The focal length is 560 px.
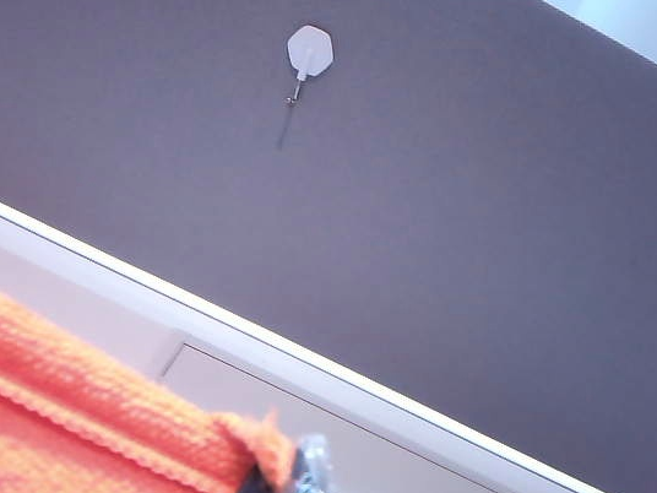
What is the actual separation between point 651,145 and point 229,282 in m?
0.327

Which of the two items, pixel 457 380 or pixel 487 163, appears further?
pixel 457 380

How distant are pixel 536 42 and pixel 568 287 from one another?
0.597 feet

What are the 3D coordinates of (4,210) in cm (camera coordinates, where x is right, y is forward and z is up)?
(-28.1, 49.0, 3.1)

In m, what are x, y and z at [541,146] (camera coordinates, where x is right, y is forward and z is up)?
(0.143, 0.374, 0.067)

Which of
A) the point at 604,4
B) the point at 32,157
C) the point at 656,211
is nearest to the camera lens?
the point at 604,4

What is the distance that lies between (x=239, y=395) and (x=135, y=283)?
0.459 ft

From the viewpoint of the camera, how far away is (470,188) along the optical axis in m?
0.396

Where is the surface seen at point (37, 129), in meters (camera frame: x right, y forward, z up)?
(-0.222, 0.430, 0.089)

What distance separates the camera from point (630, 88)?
348 millimetres

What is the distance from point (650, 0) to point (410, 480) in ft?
1.243

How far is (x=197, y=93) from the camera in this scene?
396 mm

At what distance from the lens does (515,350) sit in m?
0.454

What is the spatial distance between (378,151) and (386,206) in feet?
0.140

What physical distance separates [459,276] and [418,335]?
6.5 centimetres

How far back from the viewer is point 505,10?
13.39 inches

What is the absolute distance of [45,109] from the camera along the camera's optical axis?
0.421 meters

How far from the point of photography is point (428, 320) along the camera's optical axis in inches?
17.90

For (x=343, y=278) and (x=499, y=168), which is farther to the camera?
(x=343, y=278)

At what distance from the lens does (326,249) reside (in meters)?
0.439

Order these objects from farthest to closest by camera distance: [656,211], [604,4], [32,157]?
[32,157], [656,211], [604,4]

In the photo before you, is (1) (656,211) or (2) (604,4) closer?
(2) (604,4)

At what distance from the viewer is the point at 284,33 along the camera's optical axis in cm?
36.8
